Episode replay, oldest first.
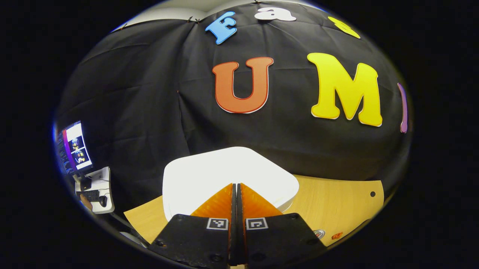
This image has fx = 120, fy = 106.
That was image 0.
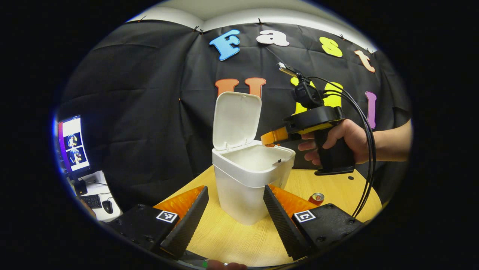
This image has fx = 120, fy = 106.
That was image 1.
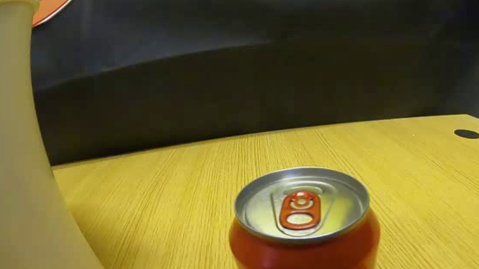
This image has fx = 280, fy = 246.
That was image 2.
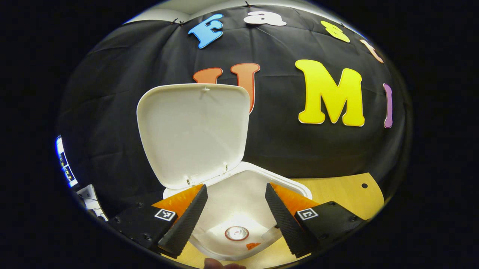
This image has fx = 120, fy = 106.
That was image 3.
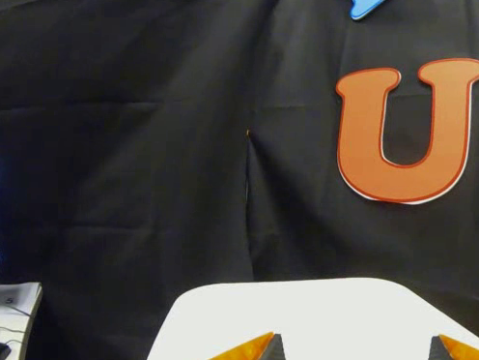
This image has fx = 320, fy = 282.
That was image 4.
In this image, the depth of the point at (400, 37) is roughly 48.6 cm.
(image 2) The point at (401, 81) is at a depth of 46.7 cm.
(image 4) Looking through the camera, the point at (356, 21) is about 58.7 cm away.
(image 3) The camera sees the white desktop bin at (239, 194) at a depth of 25.6 cm.
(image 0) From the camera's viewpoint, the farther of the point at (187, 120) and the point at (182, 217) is the point at (187, 120).
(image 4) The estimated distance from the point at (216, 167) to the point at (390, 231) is 47.8 cm.
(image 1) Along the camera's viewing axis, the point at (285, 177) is 30.5 cm out.
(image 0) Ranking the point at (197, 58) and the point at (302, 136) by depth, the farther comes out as the point at (197, 58).
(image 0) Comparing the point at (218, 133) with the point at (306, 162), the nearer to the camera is the point at (306, 162).
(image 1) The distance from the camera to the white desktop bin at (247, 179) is 22.3 cm.
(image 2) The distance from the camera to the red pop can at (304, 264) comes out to 8.1 cm.
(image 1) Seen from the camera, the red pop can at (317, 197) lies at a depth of 30.2 cm.
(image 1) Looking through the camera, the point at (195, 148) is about 81.7 cm away.
